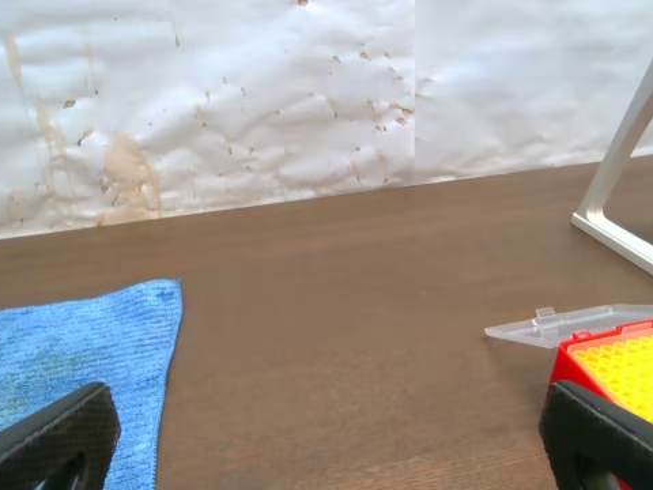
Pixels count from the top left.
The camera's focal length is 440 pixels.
[request] Is distance camera to point (524, 113) smaller than 0.3 m? (yes/no)
[reply] no
[request] What's the camera depth reading for point (580, 110)?
[reply] I'd estimate 0.659 m.
[request] Compare the depth of point (64, 368) and point (407, 146); which is closer to the camera?
[reply] Point (64, 368) is the nearer one.
[request] How much depth separates point (463, 349) from point (178, 71)?
[reply] 0.170 m more distance.
[request] Straight-line distance, point (407, 146) to point (178, 71)?
[reply] Close to 0.315 m.
[request] Calculate the distance from point (524, 113) to point (468, 125).
[reply] Best guess: 0.087 m.
[request] If I'm looking through this camera, how far away is point (468, 125)?
[reply] 0.631 m or so.
[request] How far is point (64, 368) to point (463, 349)?
[reply] About 0.320 m, straight-line.
